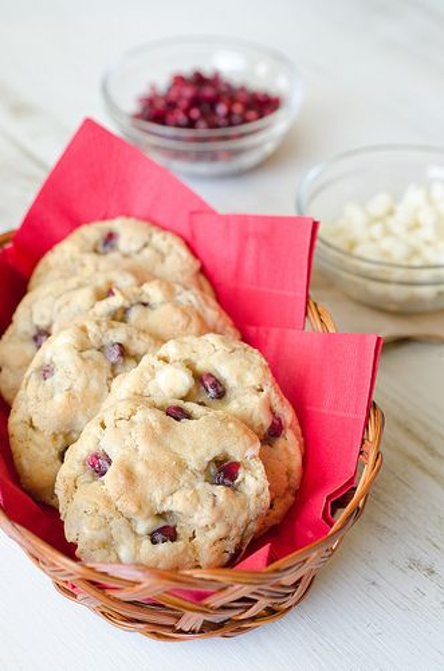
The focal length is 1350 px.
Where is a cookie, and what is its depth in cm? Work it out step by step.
Pixel: (161, 485)
Endpoints: (57, 490), (266, 482)
Apparent size = sqrt((266 - 57)^2 + (490 - 482)^2) = 209 px
True size: about 7.7 cm
Distance from the camera = focal length * true size / apparent size = 1350 * 7.7 / 209 = 49.7 cm
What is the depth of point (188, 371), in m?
0.518
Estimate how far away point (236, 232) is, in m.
0.601
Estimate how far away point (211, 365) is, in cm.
52.5
